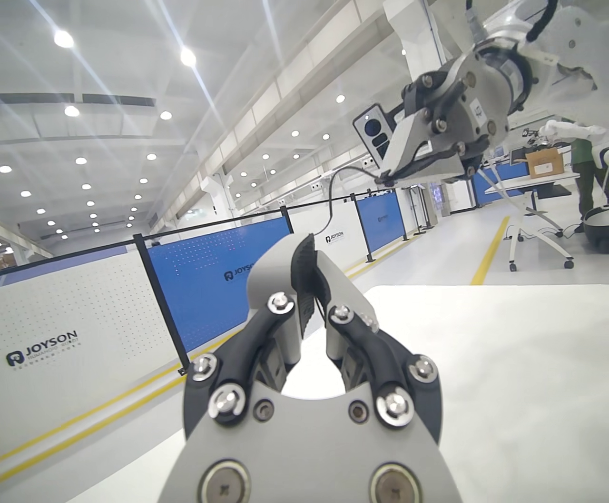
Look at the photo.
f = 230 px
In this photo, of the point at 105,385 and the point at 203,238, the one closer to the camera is the point at 105,385.
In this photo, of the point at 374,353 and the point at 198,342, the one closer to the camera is the point at 374,353.
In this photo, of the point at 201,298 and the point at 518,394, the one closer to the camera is the point at 518,394.
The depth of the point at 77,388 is 4.5 feet.
